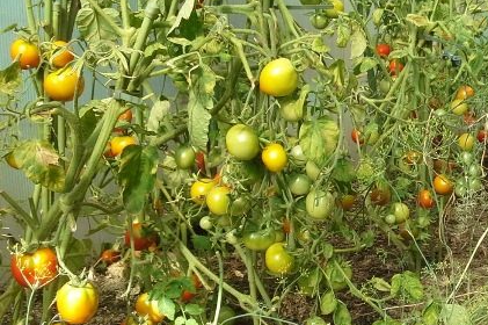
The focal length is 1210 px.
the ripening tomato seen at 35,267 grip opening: 0.06m.
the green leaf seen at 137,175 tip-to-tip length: 0.09m.
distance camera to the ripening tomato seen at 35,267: 1.65m.
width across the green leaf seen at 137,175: 0.05m.
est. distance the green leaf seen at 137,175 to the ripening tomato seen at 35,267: 0.19m.
